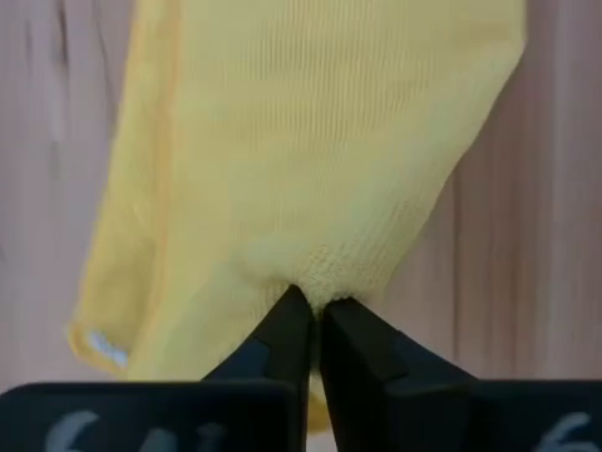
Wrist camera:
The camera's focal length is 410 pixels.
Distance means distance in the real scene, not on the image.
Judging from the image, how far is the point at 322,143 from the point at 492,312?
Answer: 9.0 centimetres
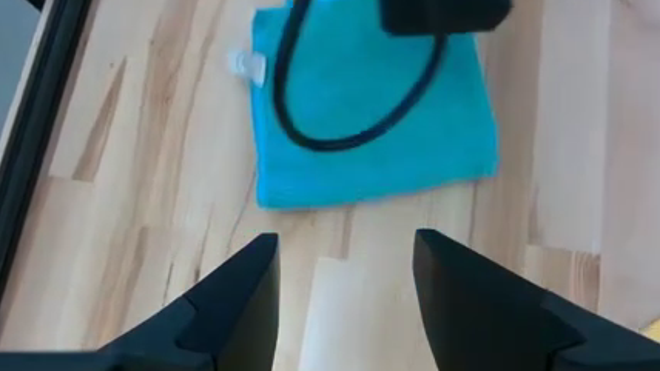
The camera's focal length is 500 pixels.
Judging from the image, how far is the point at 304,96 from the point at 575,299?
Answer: 21.9 centimetres
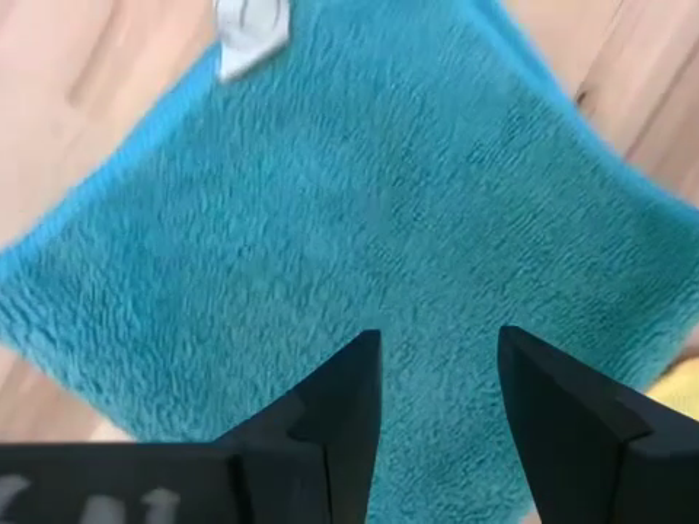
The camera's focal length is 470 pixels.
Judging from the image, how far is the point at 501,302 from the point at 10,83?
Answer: 15.3 centimetres
